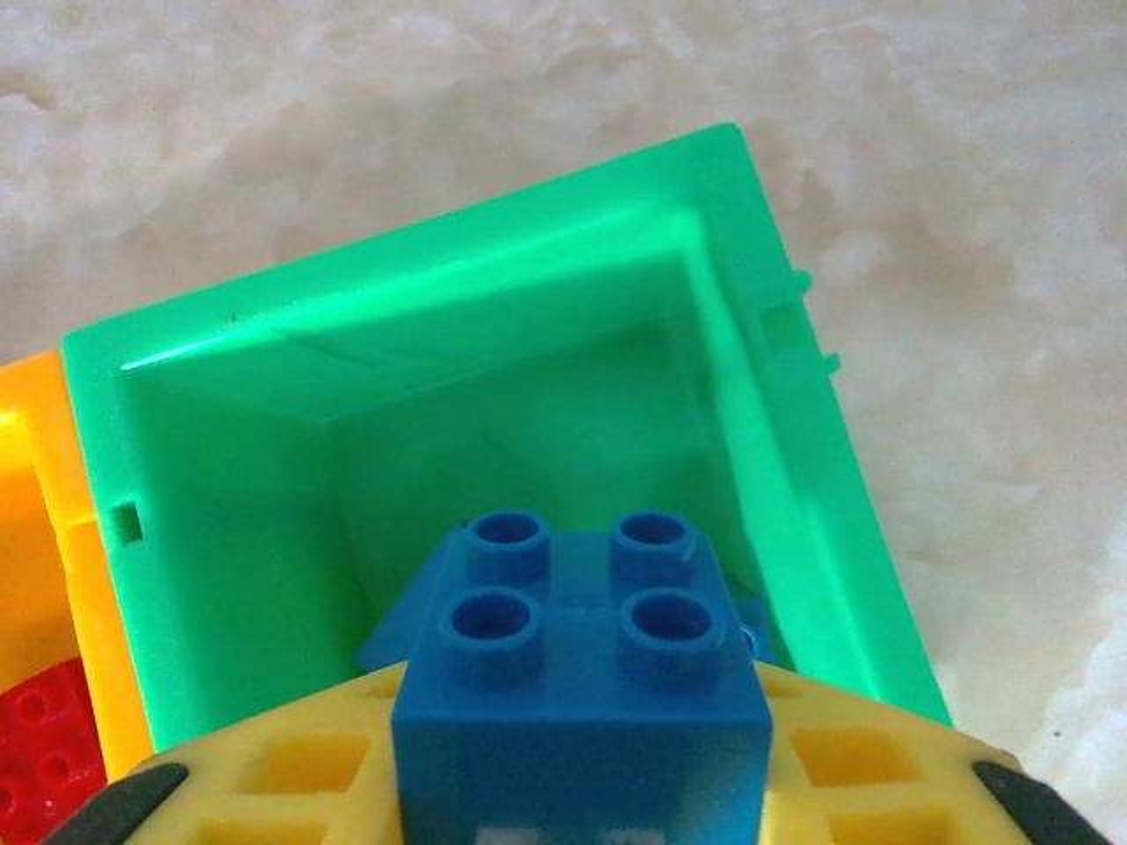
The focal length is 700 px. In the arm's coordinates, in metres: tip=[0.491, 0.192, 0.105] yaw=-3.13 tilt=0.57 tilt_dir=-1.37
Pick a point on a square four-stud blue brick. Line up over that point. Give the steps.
Square four-stud blue brick: at (581, 652)
Going straight down, the gripper lands at: (568, 691)
Gap right in the image ~ 0.004 m
Gap up in the image ~ 0.012 m
Image right, in the arm's axes = (cos(yaw), sin(yaw)) = (cos(-3.13), sin(-3.13)) = (-1.000, -0.012)
Image up, in the arm's axes = (-sin(yaw), cos(yaw)) = (0.012, -1.000)
Move = gap right * image right + gap up * image up = 0.004 * (-1.000, -0.012) + 0.012 * (0.012, -1.000) = (-0.004, -0.012) m
New position = tip + move = (0.491, 0.192) + (-0.004, -0.012) = (0.487, 0.180) m
Length of the move = sqrt((-0.004)**2 + (-0.012)**2) = 0.013 m
Lined up to begin with (within 0.02 m)? 0.013 < 0.02, so yes
